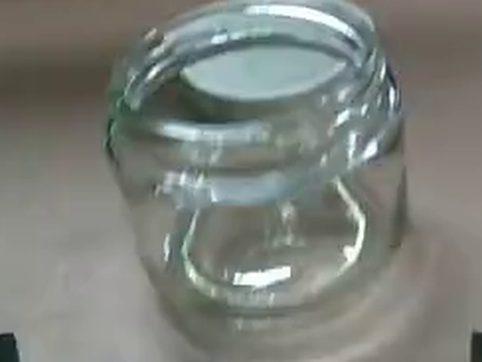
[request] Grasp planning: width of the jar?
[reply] 0.087 m
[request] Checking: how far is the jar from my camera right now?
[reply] 0.204 m
